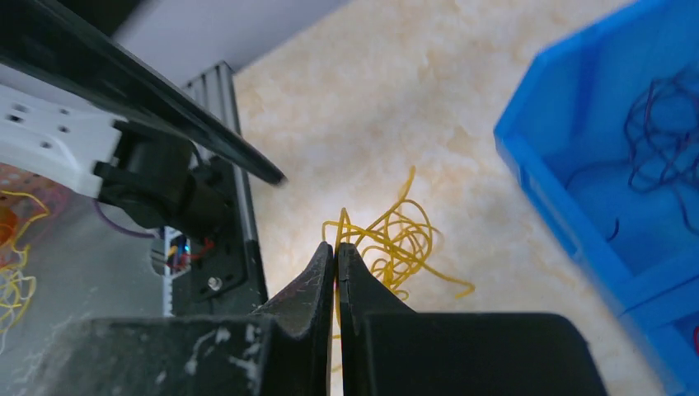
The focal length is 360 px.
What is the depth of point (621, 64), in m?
0.25
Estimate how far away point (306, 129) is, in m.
0.46
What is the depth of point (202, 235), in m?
0.41
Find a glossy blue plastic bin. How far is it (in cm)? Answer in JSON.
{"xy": [559, 129], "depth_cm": 28.6}
